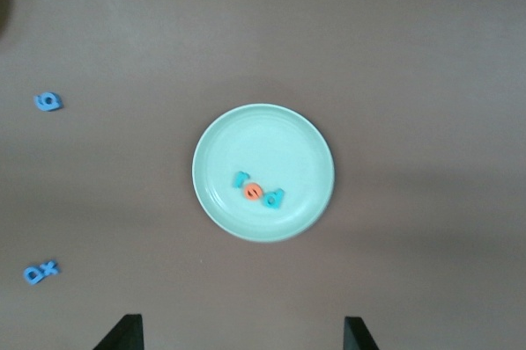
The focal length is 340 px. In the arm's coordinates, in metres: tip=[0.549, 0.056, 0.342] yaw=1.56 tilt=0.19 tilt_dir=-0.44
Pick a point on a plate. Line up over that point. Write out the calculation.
Plate: at (263, 163)
Where the gripper would land: (278, 172)
Offset right in the picture ~ -0.020 m
Offset up in the picture ~ 0.014 m
Picture right, in the arm's axes = (cos(yaw), sin(yaw)) = (cos(1.56), sin(1.56)) = (0.011, 1.000)
Picture up, in the arm's axes = (-sin(yaw), cos(yaw)) = (-1.000, 0.011)
Move = offset right * picture right + offset up * picture up = -0.020 * (0.011, 1.000) + 0.014 * (-1.000, 0.011) = (-0.014, -0.020) m
Target = tip + move = (0.549, 0.056) + (-0.014, -0.020) = (0.535, 0.036) m
Length of the move = sqrt((-0.014)**2 + (-0.020)**2) = 0.024 m
Lined up already (within 0.02 m)? 0.024 >= 0.02, so no
